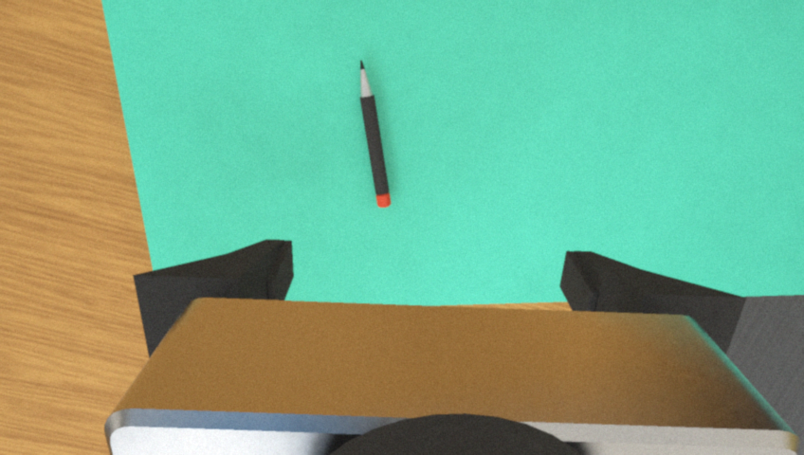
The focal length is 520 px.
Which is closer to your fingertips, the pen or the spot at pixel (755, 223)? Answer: The pen
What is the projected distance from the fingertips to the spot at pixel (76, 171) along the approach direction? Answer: Around 16.0 centimeters
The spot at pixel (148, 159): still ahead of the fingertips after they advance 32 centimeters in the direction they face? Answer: Nope
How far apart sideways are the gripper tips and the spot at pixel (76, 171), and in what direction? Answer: Left 20.4 centimeters
